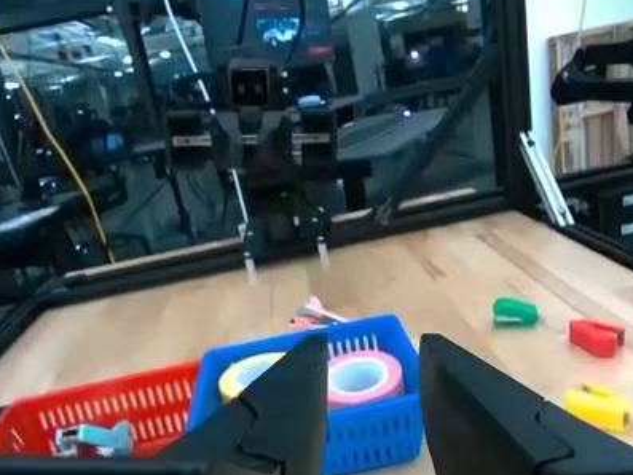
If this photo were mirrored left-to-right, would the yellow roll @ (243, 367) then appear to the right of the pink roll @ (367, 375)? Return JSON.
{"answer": "yes"}
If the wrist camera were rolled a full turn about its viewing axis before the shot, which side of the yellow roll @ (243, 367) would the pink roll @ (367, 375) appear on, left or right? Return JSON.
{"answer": "right"}
